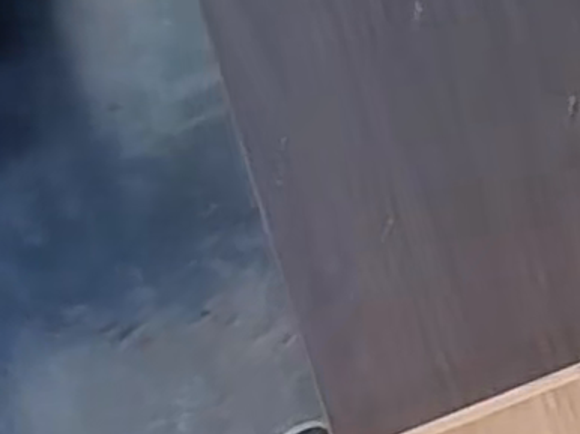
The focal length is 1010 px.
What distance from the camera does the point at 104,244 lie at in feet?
3.60

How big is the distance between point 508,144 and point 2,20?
0.78 m

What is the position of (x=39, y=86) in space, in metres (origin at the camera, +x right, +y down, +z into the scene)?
(-0.262, -0.139, 1.088)

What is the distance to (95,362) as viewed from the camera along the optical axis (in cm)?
109.4

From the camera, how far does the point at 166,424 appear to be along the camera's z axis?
109.3cm

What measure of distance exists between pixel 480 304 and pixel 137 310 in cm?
70.2

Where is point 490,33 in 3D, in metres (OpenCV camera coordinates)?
(0.088, -0.081, 0.433)

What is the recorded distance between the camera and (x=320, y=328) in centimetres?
43.3

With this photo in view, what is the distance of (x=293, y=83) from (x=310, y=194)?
4.8cm

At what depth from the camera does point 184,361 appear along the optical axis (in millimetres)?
1092

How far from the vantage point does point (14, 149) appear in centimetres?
108.6

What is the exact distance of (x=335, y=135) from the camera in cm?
43.4

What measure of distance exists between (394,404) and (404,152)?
0.351 feet

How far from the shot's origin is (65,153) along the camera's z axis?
109.5cm

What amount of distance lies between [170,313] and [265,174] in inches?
26.73

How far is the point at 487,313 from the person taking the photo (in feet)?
1.43

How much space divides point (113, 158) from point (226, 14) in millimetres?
684

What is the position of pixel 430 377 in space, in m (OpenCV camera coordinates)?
(0.060, 0.068, 0.434)
